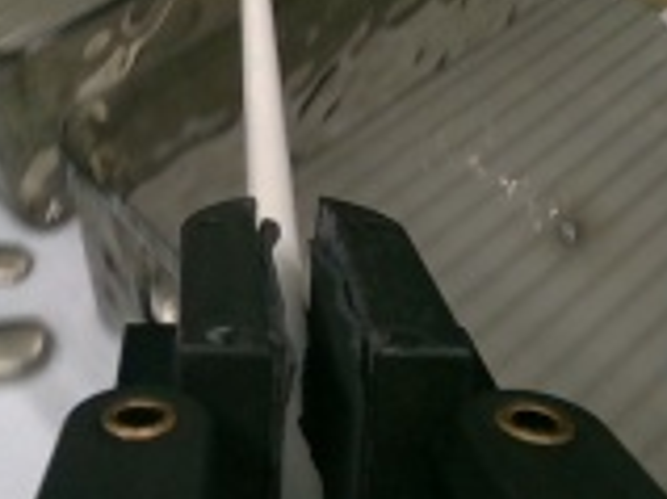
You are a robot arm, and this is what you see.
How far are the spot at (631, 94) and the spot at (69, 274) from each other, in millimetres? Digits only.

202

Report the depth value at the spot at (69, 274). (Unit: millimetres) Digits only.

267

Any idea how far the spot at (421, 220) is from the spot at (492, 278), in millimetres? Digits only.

28

